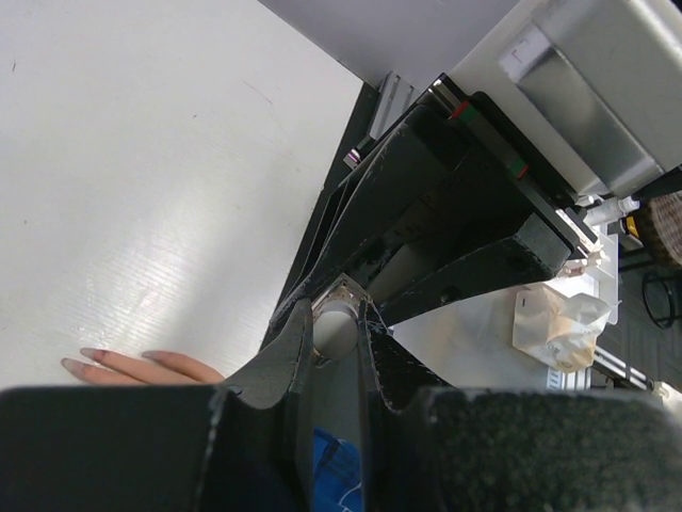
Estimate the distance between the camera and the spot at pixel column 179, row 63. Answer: 0.504 metres.
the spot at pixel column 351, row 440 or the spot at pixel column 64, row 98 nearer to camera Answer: The spot at pixel column 64, row 98.
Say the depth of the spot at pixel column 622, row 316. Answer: 2.332 metres.
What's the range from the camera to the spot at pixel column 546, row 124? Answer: 0.127 metres.
